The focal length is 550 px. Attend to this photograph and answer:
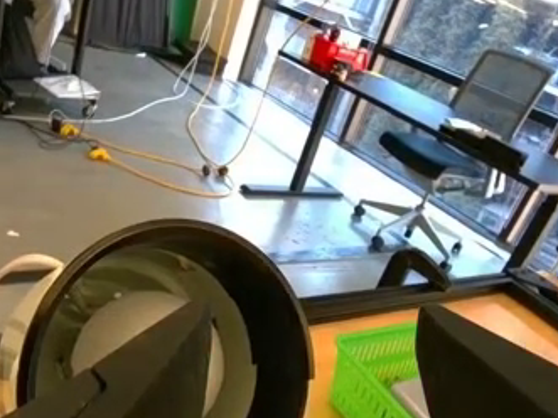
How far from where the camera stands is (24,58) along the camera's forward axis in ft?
10.191

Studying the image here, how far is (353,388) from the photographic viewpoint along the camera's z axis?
1.301 ft

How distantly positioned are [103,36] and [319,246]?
3128 millimetres

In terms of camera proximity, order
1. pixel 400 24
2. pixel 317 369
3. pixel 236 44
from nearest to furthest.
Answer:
pixel 317 369
pixel 400 24
pixel 236 44

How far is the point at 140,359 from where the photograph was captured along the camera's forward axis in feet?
0.251

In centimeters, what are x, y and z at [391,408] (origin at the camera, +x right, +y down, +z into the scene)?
(7.6, 13.5, 36.5)

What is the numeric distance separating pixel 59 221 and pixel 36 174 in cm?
42.4

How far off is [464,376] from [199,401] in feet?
0.146

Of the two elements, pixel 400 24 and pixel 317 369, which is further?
pixel 400 24

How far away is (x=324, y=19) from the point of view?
4491 mm

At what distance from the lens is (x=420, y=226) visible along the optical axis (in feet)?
10.151

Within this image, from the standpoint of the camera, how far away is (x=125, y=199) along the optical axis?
8.094ft

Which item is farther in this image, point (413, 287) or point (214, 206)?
point (214, 206)

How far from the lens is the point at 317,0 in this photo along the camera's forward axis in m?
4.556

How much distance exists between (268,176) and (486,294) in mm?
2649

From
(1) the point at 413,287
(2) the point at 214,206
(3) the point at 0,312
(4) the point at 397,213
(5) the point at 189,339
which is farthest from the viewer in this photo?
(4) the point at 397,213

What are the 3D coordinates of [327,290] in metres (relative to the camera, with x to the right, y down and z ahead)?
(0.207, 0.351, 2.327)

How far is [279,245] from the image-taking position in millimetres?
2558

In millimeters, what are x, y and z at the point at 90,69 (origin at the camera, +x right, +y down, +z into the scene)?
(-1424, -1044, 4099)

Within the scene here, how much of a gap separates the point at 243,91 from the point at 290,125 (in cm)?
77.8

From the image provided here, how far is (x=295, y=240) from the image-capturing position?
8.758 feet

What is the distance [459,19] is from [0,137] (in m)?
2.914

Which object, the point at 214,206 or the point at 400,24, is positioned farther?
the point at 400,24
